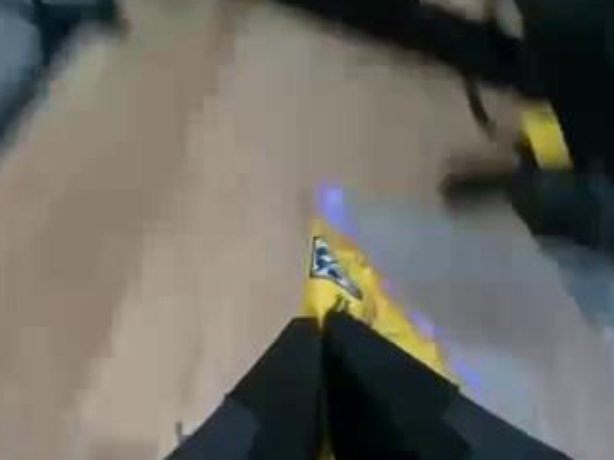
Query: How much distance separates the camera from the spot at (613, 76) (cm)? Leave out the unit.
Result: 31.5
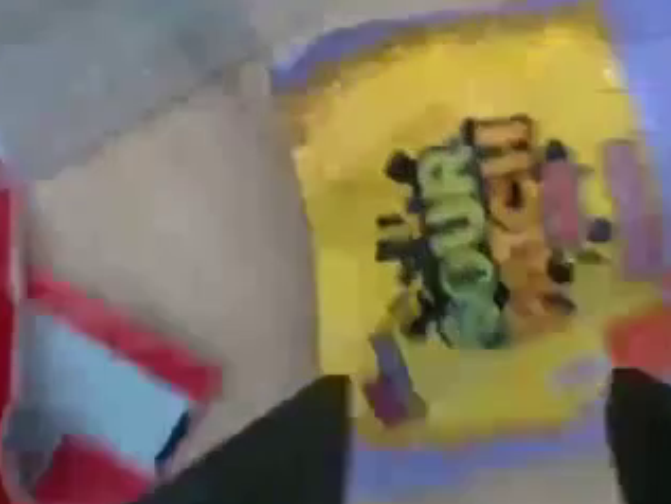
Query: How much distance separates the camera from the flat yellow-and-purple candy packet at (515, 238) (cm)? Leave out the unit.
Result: 12.1
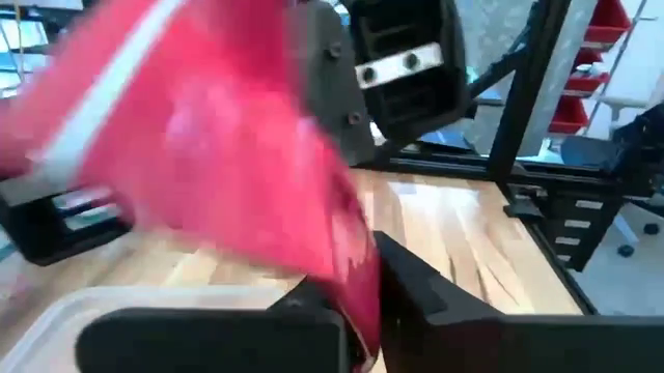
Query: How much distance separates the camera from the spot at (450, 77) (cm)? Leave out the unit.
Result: 15.4
